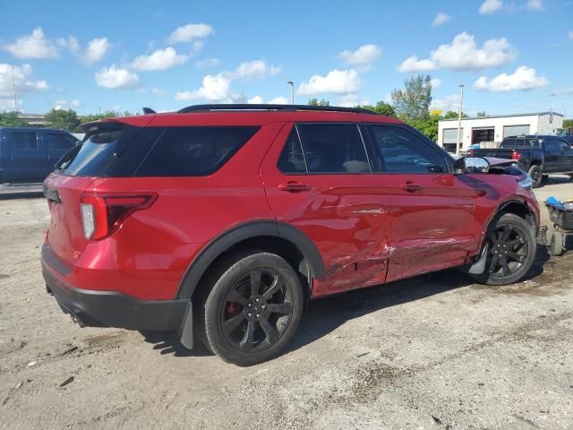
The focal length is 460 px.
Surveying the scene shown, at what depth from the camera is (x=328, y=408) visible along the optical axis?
2783mm

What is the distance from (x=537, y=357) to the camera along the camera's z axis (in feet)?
11.1

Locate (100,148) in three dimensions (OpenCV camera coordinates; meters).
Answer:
(-1.24, -0.45, 3.07)

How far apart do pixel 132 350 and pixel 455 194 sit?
3.16 metres

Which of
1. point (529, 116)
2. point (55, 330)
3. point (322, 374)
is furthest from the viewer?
point (529, 116)

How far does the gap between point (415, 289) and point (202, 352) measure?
2.51 meters

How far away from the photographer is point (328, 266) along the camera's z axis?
353 centimetres

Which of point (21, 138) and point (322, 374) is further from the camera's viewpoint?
point (21, 138)

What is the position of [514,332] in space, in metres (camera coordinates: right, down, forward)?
(1.90, 0.98, 3.83)

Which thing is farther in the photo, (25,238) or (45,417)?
(25,238)

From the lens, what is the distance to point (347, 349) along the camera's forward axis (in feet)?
11.7

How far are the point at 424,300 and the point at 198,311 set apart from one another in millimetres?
2510

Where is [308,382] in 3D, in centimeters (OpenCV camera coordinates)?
(15, 112, 309)

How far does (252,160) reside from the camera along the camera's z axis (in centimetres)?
322

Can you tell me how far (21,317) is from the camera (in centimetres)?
422

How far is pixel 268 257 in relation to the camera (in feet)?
10.6

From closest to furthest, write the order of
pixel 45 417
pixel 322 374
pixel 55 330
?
pixel 45 417 → pixel 322 374 → pixel 55 330

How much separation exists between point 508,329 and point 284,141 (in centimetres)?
249

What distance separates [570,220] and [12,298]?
6.74 metres

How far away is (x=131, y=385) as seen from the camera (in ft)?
10.0

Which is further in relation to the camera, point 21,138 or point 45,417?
point 21,138

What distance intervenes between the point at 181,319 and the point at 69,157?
1.62 metres

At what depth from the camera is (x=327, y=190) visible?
3463 mm
